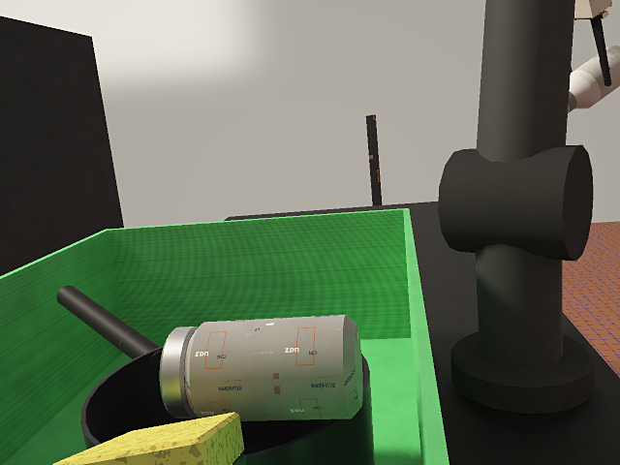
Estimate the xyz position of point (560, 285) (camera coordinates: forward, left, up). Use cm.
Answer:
(56.1, -24.4, -5.2)

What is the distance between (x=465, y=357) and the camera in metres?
0.597

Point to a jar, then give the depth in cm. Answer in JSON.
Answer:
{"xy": [264, 369], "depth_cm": 32.2}

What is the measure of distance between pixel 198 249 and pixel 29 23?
1020 millimetres

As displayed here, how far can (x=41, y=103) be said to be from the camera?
4.741ft

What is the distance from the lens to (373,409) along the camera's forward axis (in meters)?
0.572

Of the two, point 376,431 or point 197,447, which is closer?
point 197,447

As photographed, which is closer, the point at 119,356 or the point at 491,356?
the point at 491,356

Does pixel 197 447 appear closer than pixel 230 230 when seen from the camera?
Yes

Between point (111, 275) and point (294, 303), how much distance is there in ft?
0.808

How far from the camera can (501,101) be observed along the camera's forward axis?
538 millimetres

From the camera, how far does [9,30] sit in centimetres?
133.9

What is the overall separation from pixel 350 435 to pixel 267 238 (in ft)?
1.317

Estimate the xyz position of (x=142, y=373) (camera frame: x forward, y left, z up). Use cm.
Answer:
(46.7, 13.6, -11.5)

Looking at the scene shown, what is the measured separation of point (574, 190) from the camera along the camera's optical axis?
1.696ft

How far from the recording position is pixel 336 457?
34.5 cm

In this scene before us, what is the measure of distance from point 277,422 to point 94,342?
0.306 meters

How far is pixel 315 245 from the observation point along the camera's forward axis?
72.4 cm
